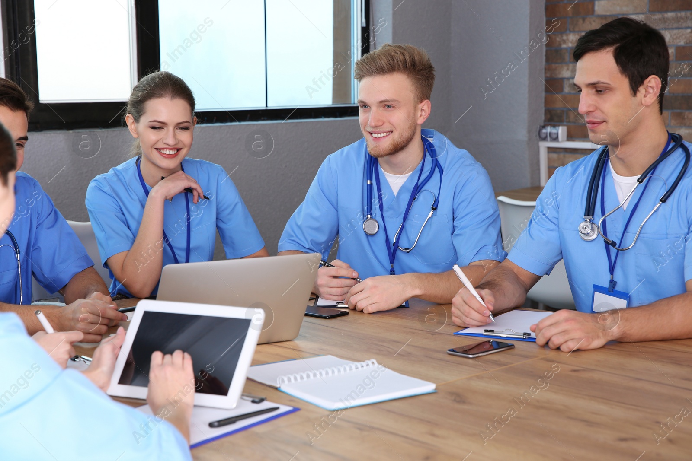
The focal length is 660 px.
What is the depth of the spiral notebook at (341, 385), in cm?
121.9
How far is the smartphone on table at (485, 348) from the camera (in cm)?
143.8
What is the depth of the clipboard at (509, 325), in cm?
161.8
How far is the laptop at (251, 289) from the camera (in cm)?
145.1
